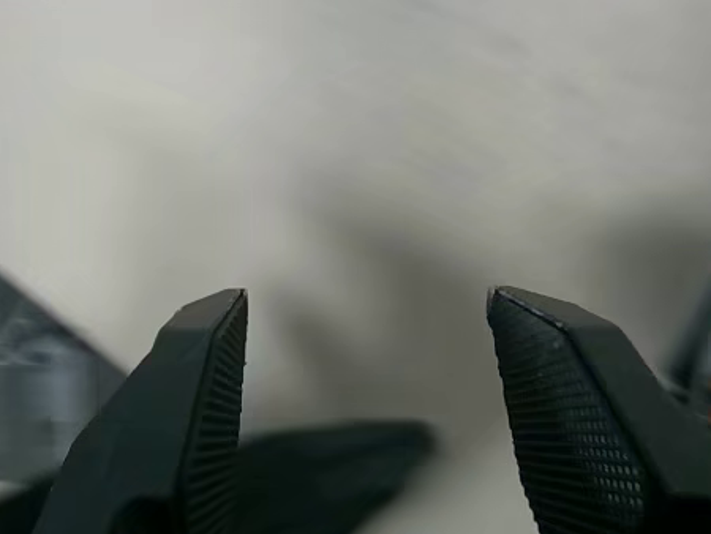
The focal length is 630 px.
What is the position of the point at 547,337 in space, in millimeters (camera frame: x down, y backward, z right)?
(9, -83, 24)

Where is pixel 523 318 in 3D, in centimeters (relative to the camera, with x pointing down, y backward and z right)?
(0.7, -9.1, 2.4)

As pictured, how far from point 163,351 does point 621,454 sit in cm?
5.1

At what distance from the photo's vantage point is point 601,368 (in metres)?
0.073

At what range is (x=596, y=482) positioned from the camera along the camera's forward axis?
70 mm

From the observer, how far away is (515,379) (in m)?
0.095

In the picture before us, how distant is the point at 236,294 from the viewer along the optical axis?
3.64 inches

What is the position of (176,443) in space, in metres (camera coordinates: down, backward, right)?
(0.018, -0.062, -0.018)

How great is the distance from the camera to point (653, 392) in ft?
0.230

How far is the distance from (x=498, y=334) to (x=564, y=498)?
0.031 metres

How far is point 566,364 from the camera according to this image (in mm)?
77

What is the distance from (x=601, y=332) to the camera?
78 millimetres

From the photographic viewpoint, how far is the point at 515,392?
95 millimetres

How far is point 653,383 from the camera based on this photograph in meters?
0.071
